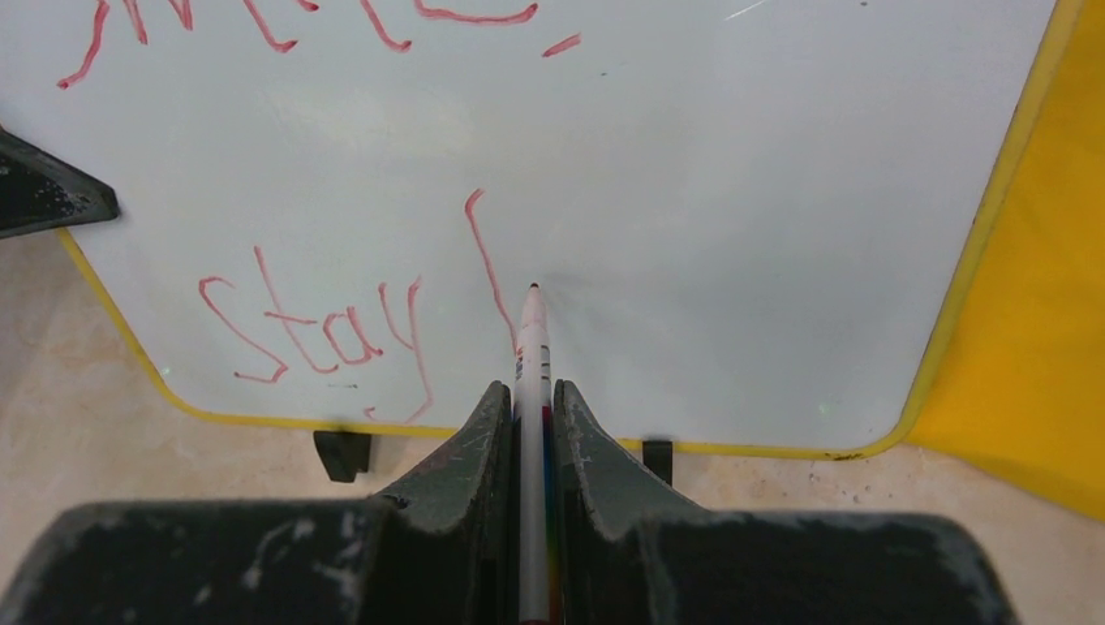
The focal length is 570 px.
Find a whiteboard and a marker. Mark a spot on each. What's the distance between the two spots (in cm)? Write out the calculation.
Whiteboard: pixel (716, 159), depth ≈ 18.4 cm
Marker: pixel (530, 367), depth ≈ 15.4 cm
Gap across the image ≈ 8.8 cm
Depth gap = 18.4 − 15.4 = 3.0 cm
Distance = √(gap across the image² + depth gap²) = √(8.8² + 3.0²) = 9.3 cm
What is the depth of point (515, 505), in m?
0.104
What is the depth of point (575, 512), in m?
0.073
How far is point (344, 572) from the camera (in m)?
0.033
